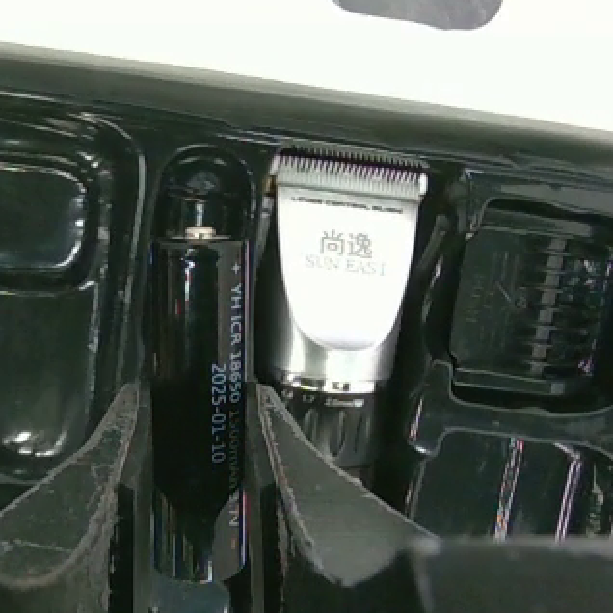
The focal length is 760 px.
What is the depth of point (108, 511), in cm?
8.8
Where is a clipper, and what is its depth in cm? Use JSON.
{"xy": [338, 261], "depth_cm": 19.4}
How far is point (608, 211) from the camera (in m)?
0.191
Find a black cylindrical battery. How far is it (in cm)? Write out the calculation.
Location: (201, 278)
Edges: (153, 403), (245, 403)
Apparent size = 245 − 153 = 92 px
Actual size ≈ 1.7 cm
Distance = focal length × actual size / apparent size = 760 × 1.7 / 92 = 14.0 cm
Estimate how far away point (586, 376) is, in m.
0.203
